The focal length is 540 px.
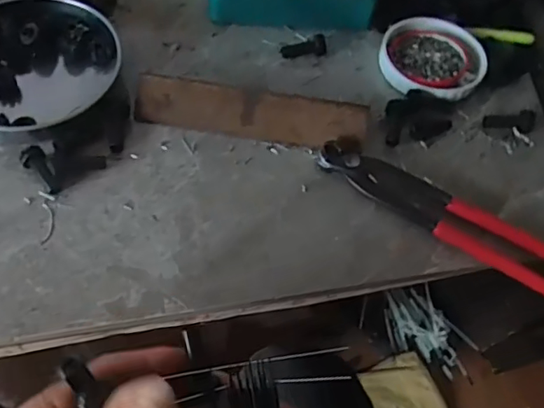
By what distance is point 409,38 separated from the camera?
51.3 centimetres

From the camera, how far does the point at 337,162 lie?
415 mm

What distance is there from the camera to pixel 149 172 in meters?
0.408

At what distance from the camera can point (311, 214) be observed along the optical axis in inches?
15.86

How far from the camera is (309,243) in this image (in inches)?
15.31

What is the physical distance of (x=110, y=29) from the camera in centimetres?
44.6

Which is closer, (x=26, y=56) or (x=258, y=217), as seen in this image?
(x=258, y=217)

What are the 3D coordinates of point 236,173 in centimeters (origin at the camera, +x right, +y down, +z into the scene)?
(-2.7, -2.3, 41.5)

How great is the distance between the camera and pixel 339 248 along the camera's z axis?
0.391 metres

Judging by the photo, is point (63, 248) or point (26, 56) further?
point (26, 56)

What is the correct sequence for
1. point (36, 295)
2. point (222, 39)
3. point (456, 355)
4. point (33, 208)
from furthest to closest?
point (456, 355), point (222, 39), point (33, 208), point (36, 295)

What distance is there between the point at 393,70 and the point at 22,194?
0.318 meters

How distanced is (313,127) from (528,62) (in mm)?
228

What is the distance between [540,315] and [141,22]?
0.894 meters

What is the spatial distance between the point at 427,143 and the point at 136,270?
0.255 meters

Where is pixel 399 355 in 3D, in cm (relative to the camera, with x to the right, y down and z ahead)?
(26.8, 32.2, 115.9)

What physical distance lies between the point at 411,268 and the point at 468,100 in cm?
18.3

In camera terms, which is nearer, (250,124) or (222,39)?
(250,124)

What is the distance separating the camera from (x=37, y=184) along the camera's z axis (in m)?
0.389

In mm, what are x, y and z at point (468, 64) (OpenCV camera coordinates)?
(172, -123, 499)

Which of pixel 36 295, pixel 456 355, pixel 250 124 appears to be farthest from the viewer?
pixel 456 355

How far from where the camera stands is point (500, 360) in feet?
3.954

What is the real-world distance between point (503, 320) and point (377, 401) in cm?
29.6
